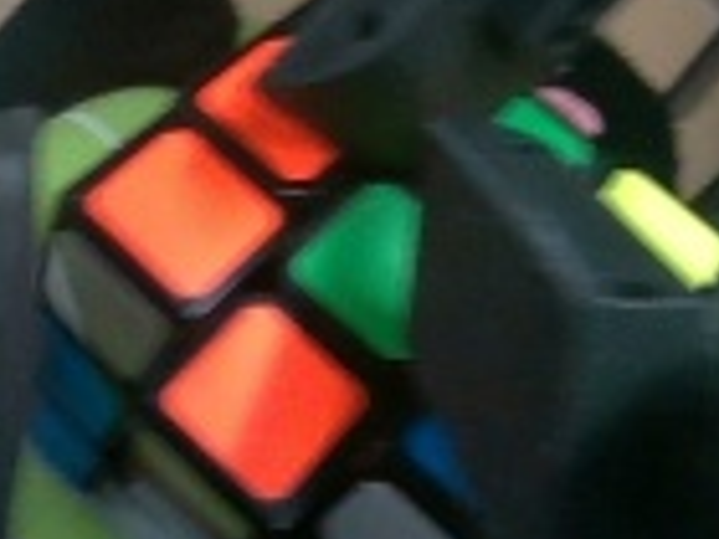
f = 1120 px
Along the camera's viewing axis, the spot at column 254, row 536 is 118 millimetres out.
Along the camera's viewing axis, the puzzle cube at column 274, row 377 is 115 millimetres out.
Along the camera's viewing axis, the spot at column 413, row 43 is 89 millimetres out.
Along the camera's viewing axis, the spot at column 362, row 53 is 89 millimetres out.
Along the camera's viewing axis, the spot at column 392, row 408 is 106 millimetres out.
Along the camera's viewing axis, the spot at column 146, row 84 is 169 millimetres out.
